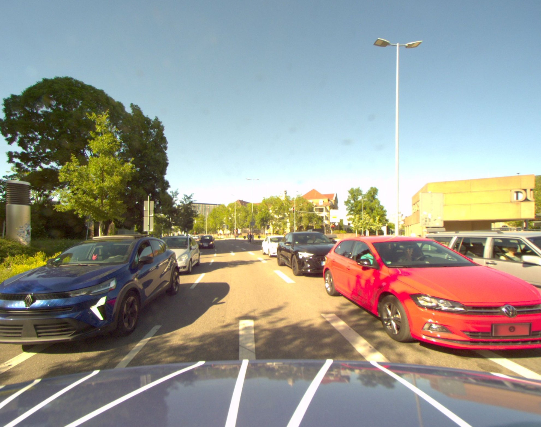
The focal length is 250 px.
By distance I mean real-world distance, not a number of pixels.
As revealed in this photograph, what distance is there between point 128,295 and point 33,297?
3.82 feet

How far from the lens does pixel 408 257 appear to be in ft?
14.8

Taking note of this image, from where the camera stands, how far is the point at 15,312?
2.60 meters

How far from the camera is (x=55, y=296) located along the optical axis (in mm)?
2849

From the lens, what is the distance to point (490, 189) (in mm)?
30798

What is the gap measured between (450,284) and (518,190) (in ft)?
118

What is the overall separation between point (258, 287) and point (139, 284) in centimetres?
404

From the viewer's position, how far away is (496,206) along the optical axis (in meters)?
30.4

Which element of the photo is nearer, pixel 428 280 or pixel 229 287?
pixel 428 280

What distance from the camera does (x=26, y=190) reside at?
12.0 meters

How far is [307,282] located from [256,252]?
13.5 metres

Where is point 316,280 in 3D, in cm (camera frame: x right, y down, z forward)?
(156, 238, 876)

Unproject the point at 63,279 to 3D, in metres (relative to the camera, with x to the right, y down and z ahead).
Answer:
(-3.16, 1.00, 3.39)

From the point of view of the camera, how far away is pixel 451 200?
31.9 m

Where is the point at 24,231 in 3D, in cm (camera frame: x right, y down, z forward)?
(-1296, 92, 1175)

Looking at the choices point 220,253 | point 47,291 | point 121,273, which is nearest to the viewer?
point 47,291

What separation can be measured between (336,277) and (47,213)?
37995mm

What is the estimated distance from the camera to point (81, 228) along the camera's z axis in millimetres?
34652

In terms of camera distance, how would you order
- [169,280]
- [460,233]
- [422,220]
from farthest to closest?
1. [460,233]
2. [422,220]
3. [169,280]

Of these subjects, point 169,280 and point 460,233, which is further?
point 460,233

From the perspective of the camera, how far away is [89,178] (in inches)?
345

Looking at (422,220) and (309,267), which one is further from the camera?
(422,220)

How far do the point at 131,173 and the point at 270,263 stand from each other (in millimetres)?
8336
